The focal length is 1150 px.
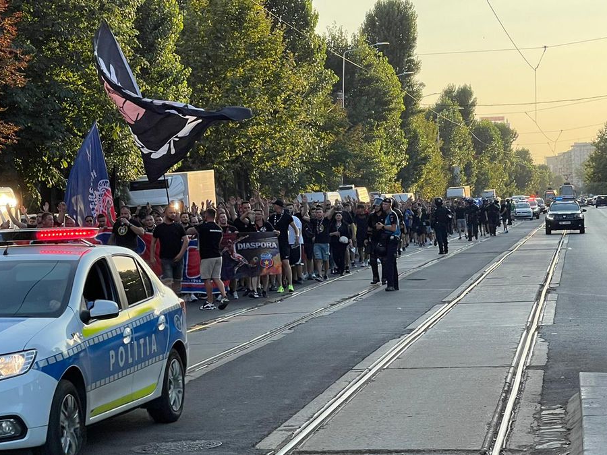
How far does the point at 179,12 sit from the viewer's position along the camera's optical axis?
4760 cm

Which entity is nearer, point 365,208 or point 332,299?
point 332,299

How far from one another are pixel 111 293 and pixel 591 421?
3340mm

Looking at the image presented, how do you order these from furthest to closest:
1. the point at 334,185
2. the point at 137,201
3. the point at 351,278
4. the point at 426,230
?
the point at 334,185 > the point at 426,230 > the point at 137,201 > the point at 351,278

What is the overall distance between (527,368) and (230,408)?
3287mm

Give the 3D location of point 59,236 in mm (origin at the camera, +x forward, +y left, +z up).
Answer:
(8796, 1865, -72)

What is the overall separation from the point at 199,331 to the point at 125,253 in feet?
23.8

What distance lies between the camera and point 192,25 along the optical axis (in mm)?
48361

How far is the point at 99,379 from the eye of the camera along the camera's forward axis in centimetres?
734

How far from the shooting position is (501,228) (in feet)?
221

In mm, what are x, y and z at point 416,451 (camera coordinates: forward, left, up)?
(7421, -725, -1438)

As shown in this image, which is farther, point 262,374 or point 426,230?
point 426,230

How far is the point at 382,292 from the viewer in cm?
2148

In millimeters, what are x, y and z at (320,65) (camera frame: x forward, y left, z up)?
(60307, -863, 8493)

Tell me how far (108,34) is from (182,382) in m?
9.81

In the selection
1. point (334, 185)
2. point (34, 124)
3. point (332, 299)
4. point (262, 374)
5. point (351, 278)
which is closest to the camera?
point (262, 374)

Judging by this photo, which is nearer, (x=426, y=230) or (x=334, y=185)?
(x=426, y=230)

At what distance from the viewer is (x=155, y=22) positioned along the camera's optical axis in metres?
41.8

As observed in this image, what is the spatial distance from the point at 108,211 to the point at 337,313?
3.76 metres

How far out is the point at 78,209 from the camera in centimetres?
1644

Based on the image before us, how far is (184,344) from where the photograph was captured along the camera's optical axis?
29.9 feet

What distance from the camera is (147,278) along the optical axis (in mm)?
8738

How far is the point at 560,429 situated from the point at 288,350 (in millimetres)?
5354
